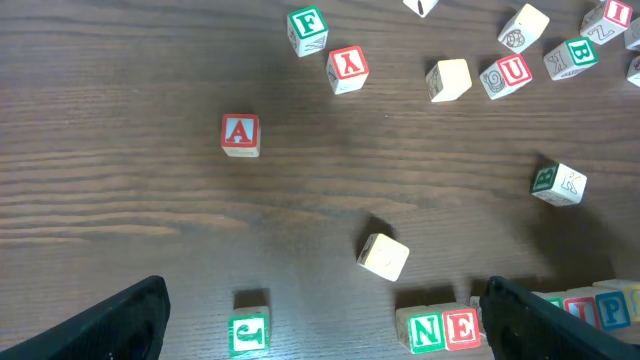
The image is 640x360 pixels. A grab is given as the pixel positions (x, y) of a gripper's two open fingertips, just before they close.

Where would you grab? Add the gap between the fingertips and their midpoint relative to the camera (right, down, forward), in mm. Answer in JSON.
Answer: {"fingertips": [[214, 139], [272, 141]], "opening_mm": 53, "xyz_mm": [-72, -37, 299]}

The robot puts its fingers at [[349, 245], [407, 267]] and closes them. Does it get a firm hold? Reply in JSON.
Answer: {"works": true}

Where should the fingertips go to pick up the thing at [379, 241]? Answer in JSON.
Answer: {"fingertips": [[352, 242], [404, 269]]}

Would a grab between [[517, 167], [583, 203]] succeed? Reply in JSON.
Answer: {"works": true}

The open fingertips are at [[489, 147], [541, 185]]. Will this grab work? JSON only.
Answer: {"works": false, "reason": "finger_hits_object"}

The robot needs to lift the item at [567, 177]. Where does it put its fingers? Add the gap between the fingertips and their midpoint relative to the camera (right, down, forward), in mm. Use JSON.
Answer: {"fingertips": [[544, 211], [552, 162]], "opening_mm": 53, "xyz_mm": [229, 6, 324]}

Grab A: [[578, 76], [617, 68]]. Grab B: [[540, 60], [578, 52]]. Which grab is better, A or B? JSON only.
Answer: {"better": "B", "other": "finger_hits_object"}

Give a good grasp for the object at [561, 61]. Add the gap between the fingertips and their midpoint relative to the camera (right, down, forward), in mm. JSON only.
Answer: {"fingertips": [[556, 40], [572, 89]], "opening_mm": 60, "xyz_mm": [268, -128, 356]}

